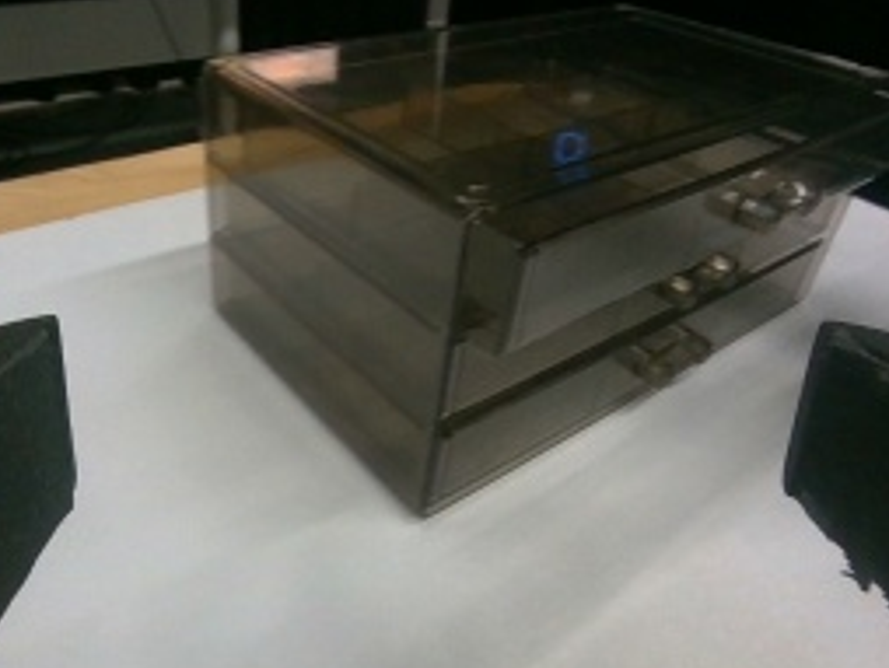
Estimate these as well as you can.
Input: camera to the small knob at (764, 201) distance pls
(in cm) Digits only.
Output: 23.5
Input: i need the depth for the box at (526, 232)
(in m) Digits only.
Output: 0.180
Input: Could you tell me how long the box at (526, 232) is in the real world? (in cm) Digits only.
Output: 26.2
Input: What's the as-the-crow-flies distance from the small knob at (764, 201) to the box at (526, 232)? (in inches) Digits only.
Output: 4.1
